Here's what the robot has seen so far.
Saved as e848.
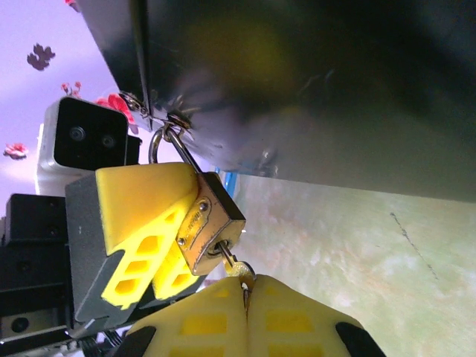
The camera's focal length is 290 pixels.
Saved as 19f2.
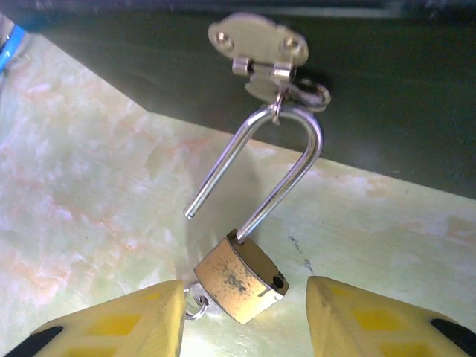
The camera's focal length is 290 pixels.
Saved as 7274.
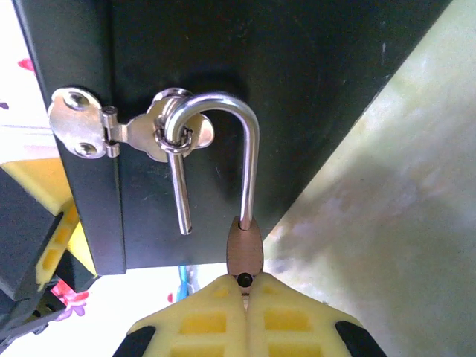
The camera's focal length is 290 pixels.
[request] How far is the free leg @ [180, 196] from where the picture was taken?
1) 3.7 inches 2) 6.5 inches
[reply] 1)
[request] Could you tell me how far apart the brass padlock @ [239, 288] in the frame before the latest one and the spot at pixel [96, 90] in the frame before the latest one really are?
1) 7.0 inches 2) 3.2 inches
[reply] 1)
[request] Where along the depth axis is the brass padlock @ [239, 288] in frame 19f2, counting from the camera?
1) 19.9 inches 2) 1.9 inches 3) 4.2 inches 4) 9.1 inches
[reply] 3)
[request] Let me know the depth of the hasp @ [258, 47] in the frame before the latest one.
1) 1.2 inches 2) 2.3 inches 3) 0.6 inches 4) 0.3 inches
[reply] 2)
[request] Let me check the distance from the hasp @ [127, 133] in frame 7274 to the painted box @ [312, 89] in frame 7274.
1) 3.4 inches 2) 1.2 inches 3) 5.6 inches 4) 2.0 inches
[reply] 4)
